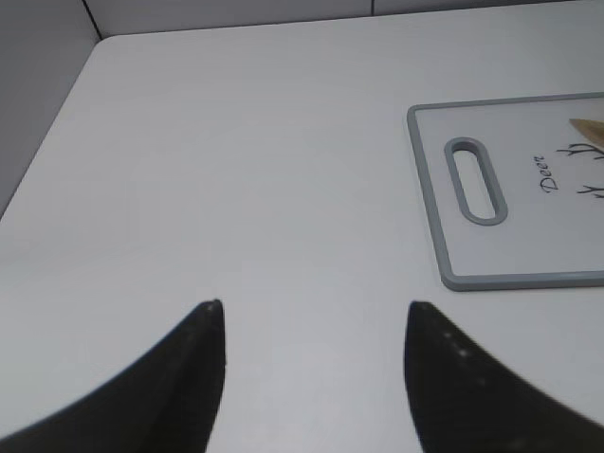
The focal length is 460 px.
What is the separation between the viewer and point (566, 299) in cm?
36.4

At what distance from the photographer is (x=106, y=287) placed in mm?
413

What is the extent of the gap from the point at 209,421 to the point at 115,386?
0.03 meters

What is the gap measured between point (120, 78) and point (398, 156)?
386 mm

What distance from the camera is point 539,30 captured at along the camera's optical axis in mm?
587

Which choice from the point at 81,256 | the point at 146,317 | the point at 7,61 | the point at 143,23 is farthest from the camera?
the point at 143,23

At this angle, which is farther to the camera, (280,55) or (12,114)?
(280,55)

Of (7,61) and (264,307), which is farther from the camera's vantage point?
(7,61)

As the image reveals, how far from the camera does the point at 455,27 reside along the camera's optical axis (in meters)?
0.61

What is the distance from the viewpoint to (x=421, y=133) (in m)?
0.48

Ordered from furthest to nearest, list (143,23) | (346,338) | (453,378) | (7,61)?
(143,23) → (7,61) → (346,338) → (453,378)

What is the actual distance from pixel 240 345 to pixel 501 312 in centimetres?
20.3

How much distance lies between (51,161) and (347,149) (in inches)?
12.95

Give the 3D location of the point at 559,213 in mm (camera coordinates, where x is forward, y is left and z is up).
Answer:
(405, -224, 11)

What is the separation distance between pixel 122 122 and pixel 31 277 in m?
0.21

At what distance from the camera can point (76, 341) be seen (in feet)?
1.26

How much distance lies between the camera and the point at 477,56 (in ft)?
1.86

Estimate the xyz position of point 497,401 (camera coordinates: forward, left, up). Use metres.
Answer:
(0.075, -0.031, -0.028)

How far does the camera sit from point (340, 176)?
1.531 feet

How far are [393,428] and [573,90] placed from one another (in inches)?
16.45

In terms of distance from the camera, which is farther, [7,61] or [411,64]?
[411,64]

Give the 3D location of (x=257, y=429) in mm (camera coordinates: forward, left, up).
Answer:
(327, 31, -140)

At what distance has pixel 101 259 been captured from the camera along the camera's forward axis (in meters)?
0.43
